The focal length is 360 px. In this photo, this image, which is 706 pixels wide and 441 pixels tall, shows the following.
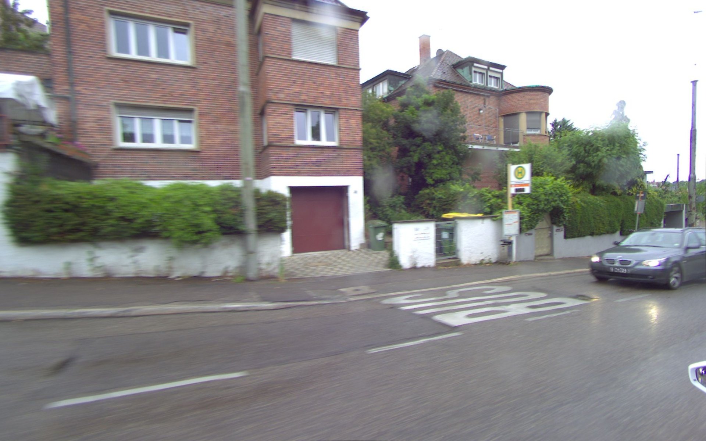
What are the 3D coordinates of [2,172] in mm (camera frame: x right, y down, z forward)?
(-6925, -960, 7088)

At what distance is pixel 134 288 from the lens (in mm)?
7391

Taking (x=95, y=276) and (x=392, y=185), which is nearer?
(x=95, y=276)

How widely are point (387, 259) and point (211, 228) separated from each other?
19.1ft

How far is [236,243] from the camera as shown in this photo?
28.1ft

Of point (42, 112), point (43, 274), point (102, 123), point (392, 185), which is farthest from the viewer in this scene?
point (392, 185)

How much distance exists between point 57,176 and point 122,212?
343 centimetres

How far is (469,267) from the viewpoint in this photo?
11.8 metres

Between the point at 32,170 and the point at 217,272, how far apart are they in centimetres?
430

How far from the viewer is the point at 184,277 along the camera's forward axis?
8.24 m

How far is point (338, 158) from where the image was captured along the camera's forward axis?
13415mm

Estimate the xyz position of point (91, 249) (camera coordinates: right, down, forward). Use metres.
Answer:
(-5.57, 0.54, 7.64)

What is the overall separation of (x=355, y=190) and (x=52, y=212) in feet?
29.5

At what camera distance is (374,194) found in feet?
56.4

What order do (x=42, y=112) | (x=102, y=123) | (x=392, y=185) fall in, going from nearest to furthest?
(x=42, y=112) → (x=102, y=123) → (x=392, y=185)

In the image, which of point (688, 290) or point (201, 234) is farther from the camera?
point (688, 290)

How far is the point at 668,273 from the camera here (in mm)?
9042

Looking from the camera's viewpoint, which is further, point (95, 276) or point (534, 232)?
point (534, 232)

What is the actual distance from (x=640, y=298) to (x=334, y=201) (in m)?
9.53

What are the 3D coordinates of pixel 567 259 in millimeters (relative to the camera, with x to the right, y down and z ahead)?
(8411, 1392, 14397)

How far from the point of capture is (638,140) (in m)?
17.6

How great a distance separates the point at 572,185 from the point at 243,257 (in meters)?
19.0

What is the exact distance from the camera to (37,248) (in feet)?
24.1
